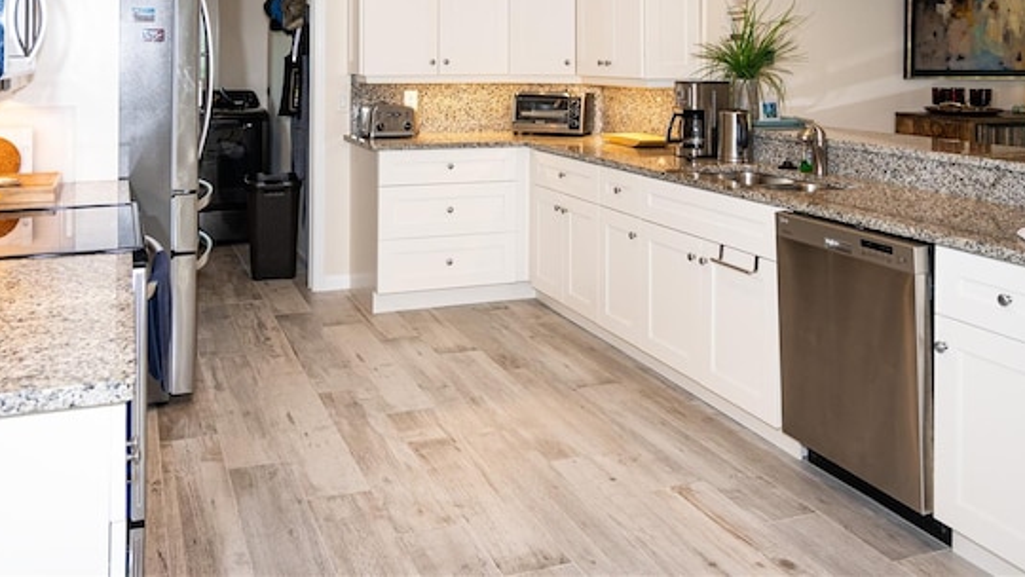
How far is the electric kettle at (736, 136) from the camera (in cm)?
437.9
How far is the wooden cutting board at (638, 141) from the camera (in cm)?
513.7
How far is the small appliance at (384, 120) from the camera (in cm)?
546.1
